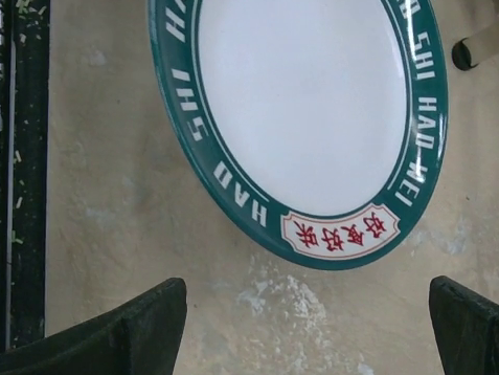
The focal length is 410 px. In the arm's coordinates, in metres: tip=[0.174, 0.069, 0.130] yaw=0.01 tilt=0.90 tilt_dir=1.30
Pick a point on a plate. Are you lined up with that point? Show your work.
Plate: at (303, 92)
Where the gripper would land, going straight down: (242, 259)
Error right in the picture ≈ 0.026 m
Error up in the picture ≈ 0.095 m
Picture right, in the arm's axes = (cos(yaw), sin(yaw)) = (cos(0.01), sin(0.01)) = (1.000, 0.010)
Picture up, in the arm's axes = (-sin(yaw), cos(yaw)) = (-0.010, 1.000)
Move = error right × picture right + error up × picture up = 0.026 × (1.000, 0.010) + 0.095 × (-0.010, 1.000) = (0.025, 0.095) m
New position = tip + move = (0.174, 0.069) + (0.025, 0.095) = (0.199, 0.164) m
Distance to move = √(0.025² + 0.095²) = 0.098 m
Lined up (within 0.02 m)? 0.098 ≥ 0.02, so no
